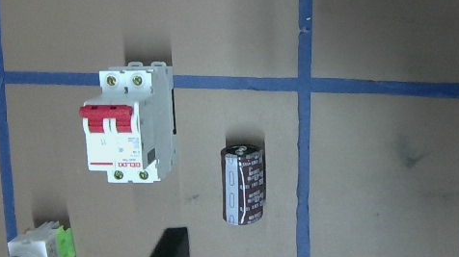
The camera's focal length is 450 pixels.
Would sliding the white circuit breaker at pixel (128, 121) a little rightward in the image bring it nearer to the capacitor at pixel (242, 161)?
Yes
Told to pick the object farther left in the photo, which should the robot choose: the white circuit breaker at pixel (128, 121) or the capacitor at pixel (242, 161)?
The white circuit breaker
